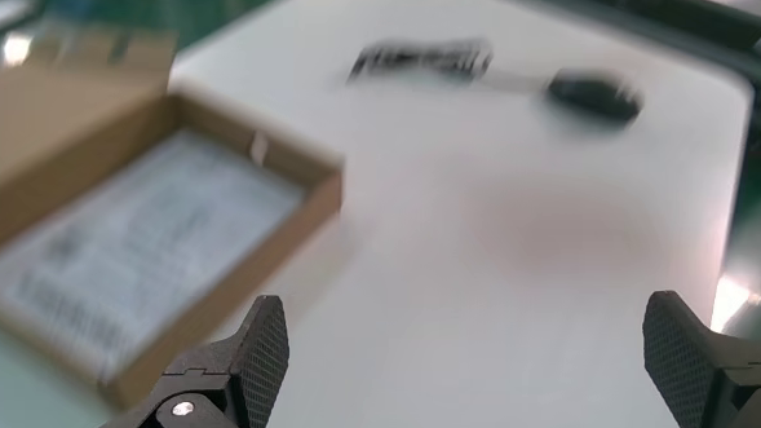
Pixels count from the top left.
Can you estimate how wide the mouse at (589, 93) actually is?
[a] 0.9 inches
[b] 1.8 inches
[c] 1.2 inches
b
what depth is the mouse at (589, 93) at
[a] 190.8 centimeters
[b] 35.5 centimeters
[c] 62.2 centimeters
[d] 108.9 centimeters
c
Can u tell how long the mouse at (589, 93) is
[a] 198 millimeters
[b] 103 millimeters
b
